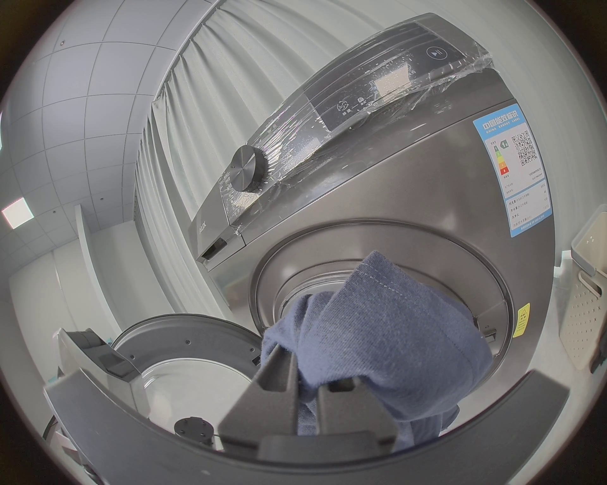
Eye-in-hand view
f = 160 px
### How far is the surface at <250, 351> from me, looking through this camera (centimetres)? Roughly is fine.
29 centimetres

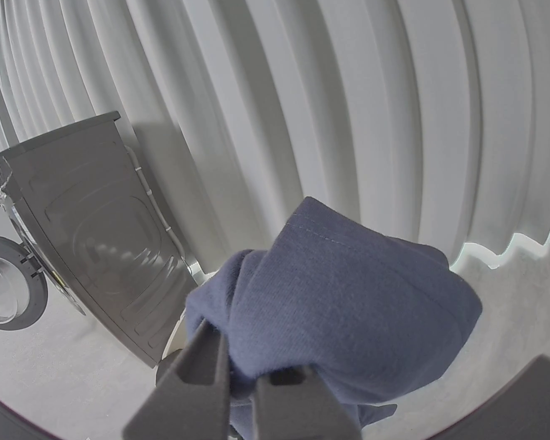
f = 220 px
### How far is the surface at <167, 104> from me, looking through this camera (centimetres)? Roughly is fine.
68 centimetres

